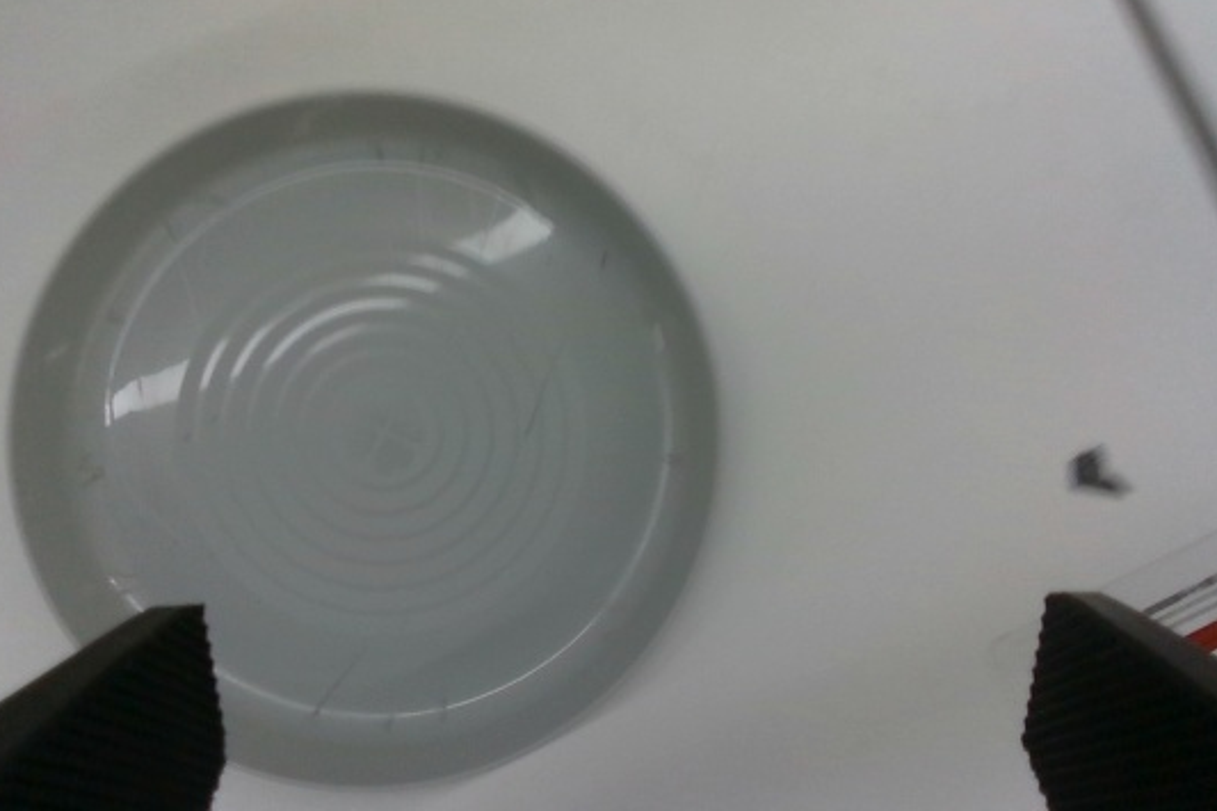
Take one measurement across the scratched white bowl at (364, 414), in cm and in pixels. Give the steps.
Real size ≈ 18.9 cm
Edge pixels: (95, 220), (642, 647)
Size in pixels = √((642 - 95)² + (647 - 220)²) = 694 px
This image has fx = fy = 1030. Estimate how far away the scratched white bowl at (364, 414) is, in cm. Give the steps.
Distance from the camera = focal length × real size / size in pixels = 1030 × 18.9 / 694 = 28.1 cm
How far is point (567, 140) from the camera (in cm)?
29.0
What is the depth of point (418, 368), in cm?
28.4
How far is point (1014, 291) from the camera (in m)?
0.294
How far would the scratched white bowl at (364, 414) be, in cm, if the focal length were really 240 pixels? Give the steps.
Distance from the camera = focal length × real size / size in pixels = 240 × 18.9 / 694 = 6.5 cm
